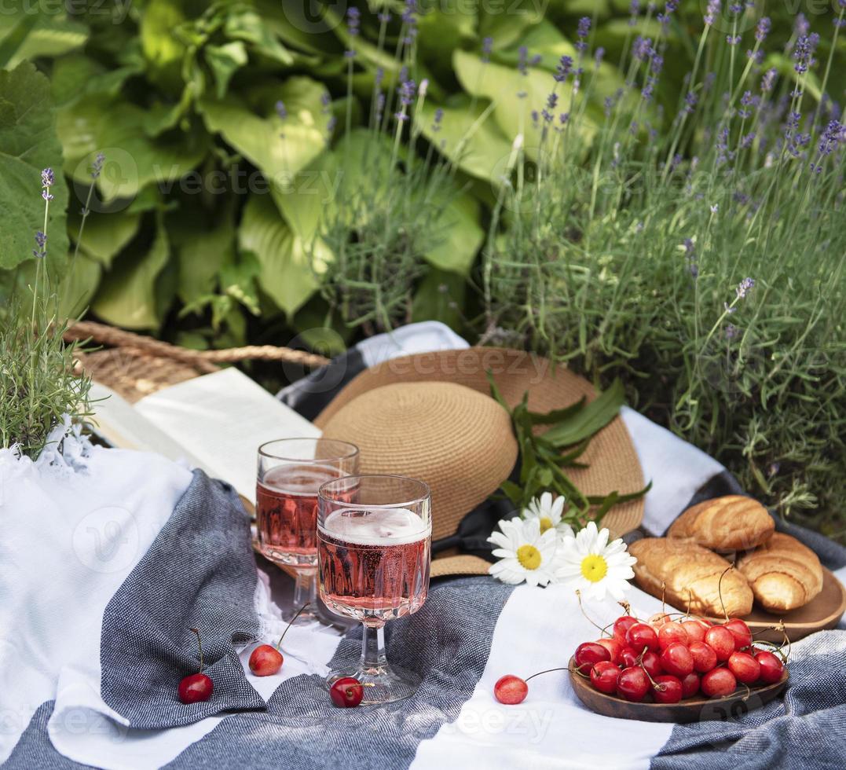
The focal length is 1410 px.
Depth-wise, how much farther is the open book at [202, 425] than the wooden tray at [679, 708] (inches)? Round it. Number only.
14

How far is the stemmed wine glass at [375, 567] from where the picture was taken (inches)? Round it. Number only.
40

the straw hat or the wicker basket nearer to camera
straw hat

Camera-to-surface at [310, 449] range (inches)? Round it. Number only.
47

Quick one: depth of the surface at [166, 3] (inches)? Round it. Number only.
71

how far away is the surface at [551, 635] from the camera in this shot
I need it in inches. Round it. Number only.
43

Now find how far the straw hat at [472, 431] is from the wicker basket at [163, 359]. I need it in inches. Round it. Number only.
17

